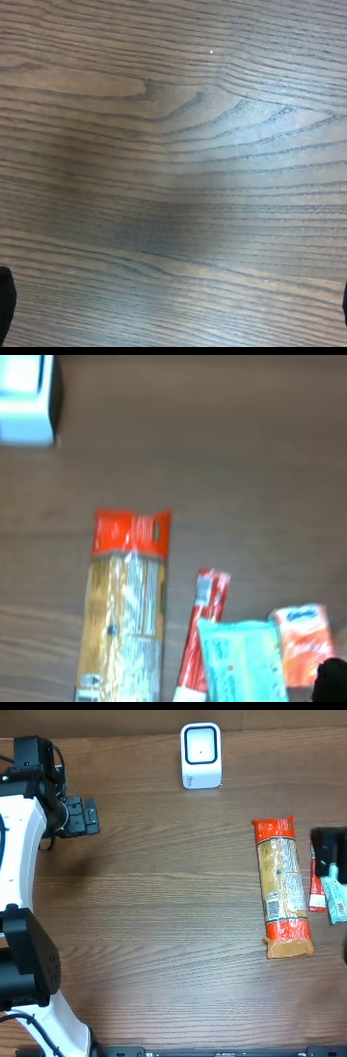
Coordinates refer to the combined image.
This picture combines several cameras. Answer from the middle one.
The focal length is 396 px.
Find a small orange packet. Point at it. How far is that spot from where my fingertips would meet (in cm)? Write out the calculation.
Where the fingertips would meet: pixel (127, 677), depth ≈ 9.5 cm
Small orange packet: pixel (302, 643), depth ≈ 37.2 cm
Ahead = object depth - fingertip depth = 37.2 - 9.5 = 27.7 cm
Right of the fingertips ≈ 16.5 cm
Down from the fingertips ≈ 7.1 cm
Distance = sqrt(ahead^2 + right^2 + down^2) = sqrt(27.7^2 + 16.5^2 + 7.1^2) = 33.0 cm
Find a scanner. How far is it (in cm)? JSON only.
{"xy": [18, 381], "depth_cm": 47.8}
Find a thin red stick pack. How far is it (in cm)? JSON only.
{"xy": [192, 670], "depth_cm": 38.6}
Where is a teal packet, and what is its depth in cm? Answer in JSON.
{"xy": [244, 685], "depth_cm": 36.4}
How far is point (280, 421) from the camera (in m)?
0.506
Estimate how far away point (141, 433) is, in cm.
51.8
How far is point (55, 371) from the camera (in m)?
0.496
